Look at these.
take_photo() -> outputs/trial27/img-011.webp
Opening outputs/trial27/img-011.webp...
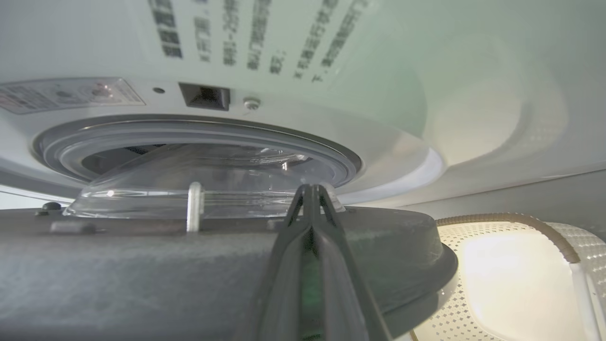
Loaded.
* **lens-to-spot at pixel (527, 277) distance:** 34 cm
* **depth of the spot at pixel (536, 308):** 32 cm
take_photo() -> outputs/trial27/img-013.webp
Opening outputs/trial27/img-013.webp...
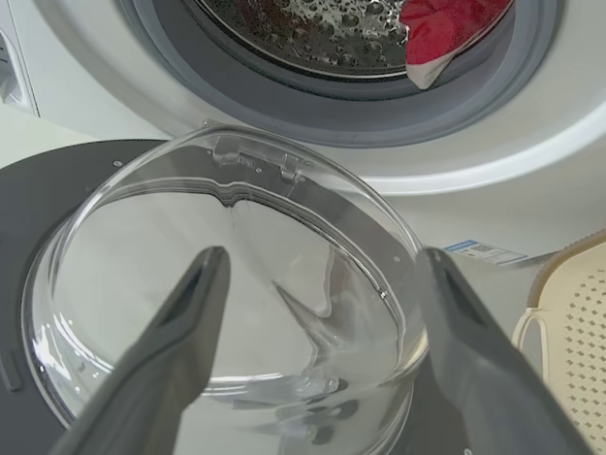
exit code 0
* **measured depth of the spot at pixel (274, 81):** 48 cm
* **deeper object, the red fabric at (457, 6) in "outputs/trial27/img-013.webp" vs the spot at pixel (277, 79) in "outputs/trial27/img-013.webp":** The spot at pixel (277, 79) in "outputs/trial27/img-013.webp"
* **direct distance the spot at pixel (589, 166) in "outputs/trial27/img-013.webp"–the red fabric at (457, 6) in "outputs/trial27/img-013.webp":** 18 cm
